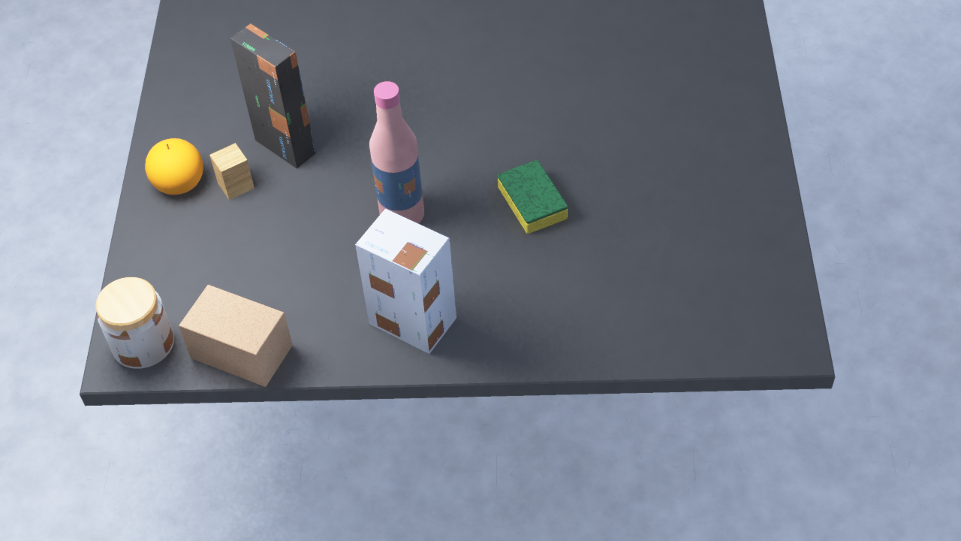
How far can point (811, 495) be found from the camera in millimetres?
2294

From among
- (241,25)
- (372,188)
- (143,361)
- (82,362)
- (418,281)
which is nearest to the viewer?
(418,281)

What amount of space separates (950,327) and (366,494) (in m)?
1.095

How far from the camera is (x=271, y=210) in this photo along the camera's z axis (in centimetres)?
185.3

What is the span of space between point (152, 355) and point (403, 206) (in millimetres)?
371

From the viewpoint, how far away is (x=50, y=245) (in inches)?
105.74

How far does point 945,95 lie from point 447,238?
5.329 feet

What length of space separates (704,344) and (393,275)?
0.398 meters

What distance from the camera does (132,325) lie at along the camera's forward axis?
5.356 ft

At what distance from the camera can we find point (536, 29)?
2.048 meters

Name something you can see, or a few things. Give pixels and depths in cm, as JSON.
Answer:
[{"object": "box", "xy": [236, 335], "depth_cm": 164.1}]

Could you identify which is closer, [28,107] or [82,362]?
[82,362]

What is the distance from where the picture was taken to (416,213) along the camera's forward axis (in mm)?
1810

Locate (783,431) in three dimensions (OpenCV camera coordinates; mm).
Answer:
(524, 278, 2370)

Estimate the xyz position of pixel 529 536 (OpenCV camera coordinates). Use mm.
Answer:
(81, 439, 2268)

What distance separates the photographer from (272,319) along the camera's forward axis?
165.3 centimetres

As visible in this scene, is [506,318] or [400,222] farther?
[506,318]

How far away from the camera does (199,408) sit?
2444 millimetres
